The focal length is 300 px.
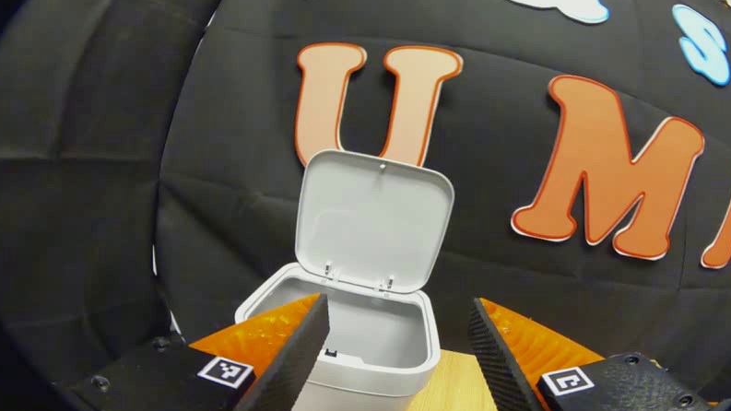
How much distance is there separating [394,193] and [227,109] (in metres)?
0.469

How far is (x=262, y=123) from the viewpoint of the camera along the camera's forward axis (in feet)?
1.936

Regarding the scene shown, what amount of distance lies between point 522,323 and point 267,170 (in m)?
0.590

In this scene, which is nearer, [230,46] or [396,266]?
[396,266]

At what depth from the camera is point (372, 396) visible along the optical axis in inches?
9.45

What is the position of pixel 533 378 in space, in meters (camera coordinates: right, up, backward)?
(0.052, -0.067, -0.070)

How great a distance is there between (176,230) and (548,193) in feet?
2.752

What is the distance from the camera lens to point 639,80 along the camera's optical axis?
0.307 meters

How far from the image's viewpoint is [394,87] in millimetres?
494

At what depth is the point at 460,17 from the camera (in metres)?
0.426

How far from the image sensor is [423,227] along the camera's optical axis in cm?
39.5

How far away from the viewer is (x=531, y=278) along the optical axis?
1.544 ft

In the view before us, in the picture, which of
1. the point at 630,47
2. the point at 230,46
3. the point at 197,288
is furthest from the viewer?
the point at 197,288

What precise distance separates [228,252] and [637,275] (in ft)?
2.979

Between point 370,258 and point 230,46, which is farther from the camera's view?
point 230,46

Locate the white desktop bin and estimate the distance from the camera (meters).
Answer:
[364, 379], 0.235 meters

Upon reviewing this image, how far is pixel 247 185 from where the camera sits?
2.043 ft

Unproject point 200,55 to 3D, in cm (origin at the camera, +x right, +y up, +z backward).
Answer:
(-42.7, 40.5, -56.1)
